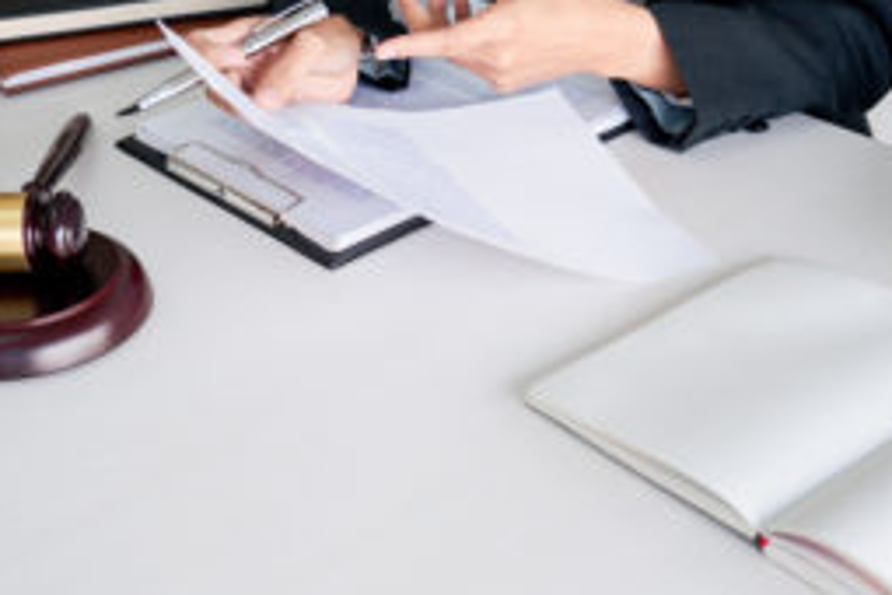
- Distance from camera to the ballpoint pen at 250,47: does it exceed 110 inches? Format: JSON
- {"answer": false}
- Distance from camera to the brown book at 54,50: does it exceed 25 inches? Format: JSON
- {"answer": true}
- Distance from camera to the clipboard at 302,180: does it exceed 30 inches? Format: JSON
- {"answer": true}
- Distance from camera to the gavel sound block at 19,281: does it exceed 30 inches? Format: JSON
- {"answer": true}
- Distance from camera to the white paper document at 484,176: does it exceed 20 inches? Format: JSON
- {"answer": true}
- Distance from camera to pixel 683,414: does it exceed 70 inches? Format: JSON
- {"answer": false}
